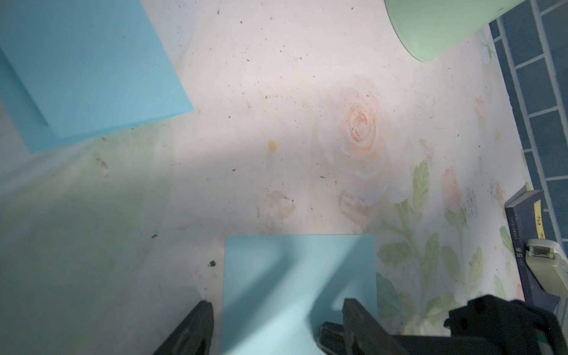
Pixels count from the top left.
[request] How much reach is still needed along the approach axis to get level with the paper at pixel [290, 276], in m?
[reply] The paper at pixel [290, 276] lies ahead of the gripper tips, along the gripper axis, by 0.02 m.
